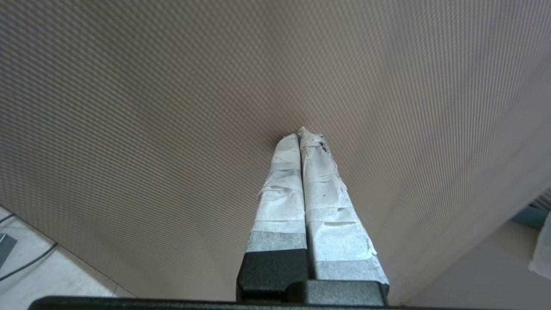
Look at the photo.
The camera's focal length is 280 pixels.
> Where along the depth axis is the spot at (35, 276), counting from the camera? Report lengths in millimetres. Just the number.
822
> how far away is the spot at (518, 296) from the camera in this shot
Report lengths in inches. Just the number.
18.9
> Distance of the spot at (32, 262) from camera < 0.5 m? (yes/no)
No
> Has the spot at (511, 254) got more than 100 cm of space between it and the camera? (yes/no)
No
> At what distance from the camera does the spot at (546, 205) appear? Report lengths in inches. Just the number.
15.9
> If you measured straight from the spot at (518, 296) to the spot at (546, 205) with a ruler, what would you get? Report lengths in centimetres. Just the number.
19.2
